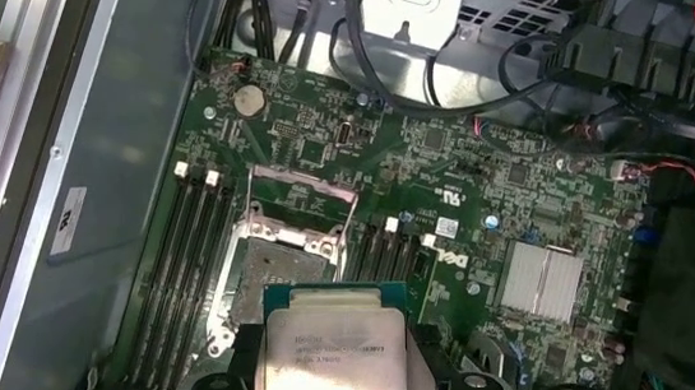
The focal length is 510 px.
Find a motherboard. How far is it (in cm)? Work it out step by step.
Pixel: (301, 181)
Edge pixels: (155, 210), (619, 341)
Size in the image = sqrt((619 - 155)^2 + (341 - 210)^2) = 482 px
Actual size ≈ 30.8 cm
Distance from the camera = focal length * actual size / size in the image = 510 * 30.8 / 482 = 32.6 cm
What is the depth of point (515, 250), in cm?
31.5
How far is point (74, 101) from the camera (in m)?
0.186
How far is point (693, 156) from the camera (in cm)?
29.2
